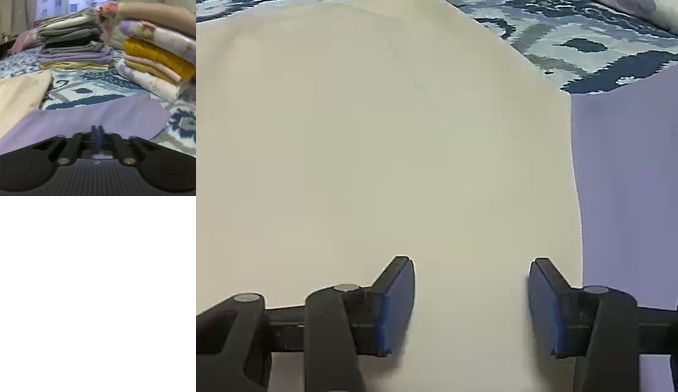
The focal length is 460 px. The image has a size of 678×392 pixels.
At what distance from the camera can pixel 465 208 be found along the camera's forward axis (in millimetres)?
188

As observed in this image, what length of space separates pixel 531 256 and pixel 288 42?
0.202m

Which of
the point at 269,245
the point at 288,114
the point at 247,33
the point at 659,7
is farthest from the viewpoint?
the point at 659,7

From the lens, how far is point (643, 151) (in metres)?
0.232

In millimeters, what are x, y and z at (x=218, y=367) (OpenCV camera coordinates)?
(-37, 29, 66)

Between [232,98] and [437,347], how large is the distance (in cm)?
17.4

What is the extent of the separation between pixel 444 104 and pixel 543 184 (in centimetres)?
7.3

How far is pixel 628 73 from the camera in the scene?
1.014ft

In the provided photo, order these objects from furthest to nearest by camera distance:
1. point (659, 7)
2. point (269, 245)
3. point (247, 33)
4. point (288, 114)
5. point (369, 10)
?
point (659, 7) > point (369, 10) > point (247, 33) > point (288, 114) > point (269, 245)

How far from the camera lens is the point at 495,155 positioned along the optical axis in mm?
215

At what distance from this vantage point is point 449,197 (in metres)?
0.193

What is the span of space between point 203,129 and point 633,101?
0.832ft

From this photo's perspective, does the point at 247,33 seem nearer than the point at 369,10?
Yes

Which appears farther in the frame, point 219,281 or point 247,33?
point 247,33

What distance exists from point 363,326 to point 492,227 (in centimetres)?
9.4

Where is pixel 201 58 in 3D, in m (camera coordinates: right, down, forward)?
(-0.148, -0.082, 0.250)

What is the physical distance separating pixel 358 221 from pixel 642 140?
0.534 ft

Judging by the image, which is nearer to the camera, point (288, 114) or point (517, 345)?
point (517, 345)

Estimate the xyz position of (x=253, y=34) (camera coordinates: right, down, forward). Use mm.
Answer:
(-122, -103, 271)

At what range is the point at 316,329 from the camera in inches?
3.32

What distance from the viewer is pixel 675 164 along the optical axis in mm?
227

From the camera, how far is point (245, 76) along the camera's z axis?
24.3cm

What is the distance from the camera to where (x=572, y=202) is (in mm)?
196
